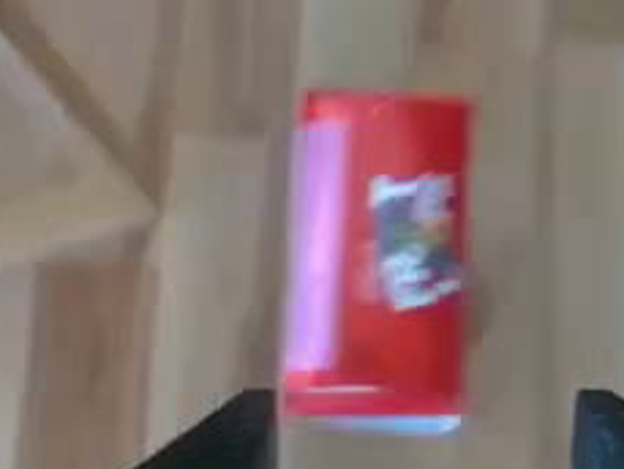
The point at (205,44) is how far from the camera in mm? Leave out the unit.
339
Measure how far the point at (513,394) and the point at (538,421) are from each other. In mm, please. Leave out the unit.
12
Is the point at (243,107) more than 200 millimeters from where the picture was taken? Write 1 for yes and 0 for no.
1
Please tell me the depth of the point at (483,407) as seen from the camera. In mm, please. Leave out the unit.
299
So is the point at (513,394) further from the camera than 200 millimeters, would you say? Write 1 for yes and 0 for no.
1
